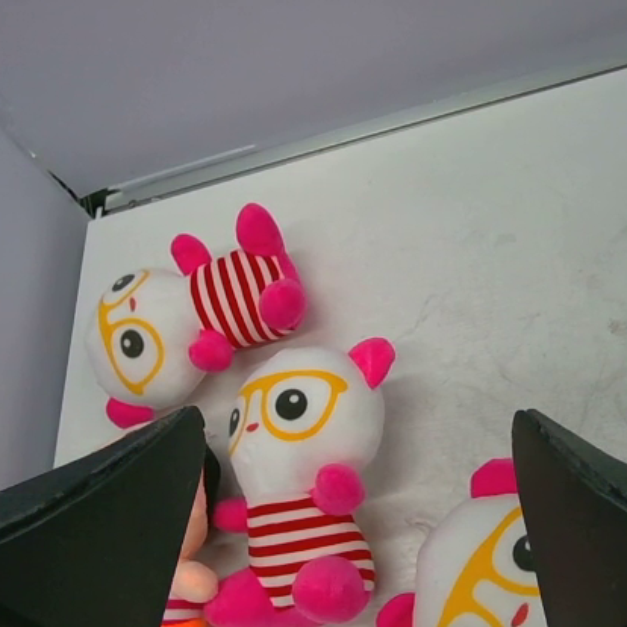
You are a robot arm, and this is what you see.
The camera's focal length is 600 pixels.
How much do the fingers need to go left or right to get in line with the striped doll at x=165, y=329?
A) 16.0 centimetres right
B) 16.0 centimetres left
B
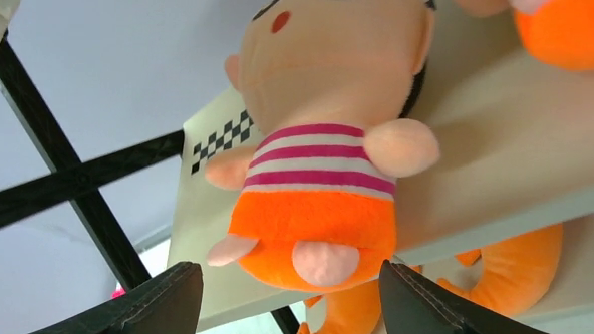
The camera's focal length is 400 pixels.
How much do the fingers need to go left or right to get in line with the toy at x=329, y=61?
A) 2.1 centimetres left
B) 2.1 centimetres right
B
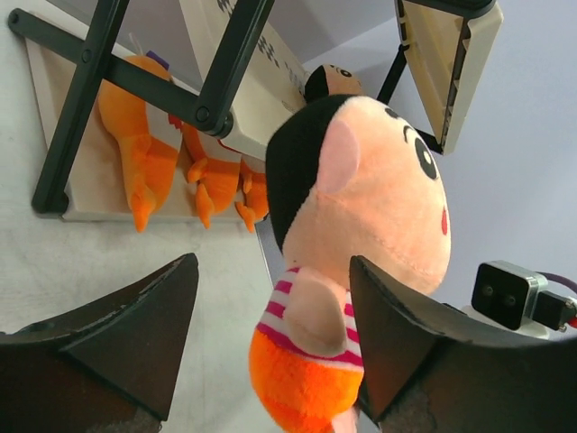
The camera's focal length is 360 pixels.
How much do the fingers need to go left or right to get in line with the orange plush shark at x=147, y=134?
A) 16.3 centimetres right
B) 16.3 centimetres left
B
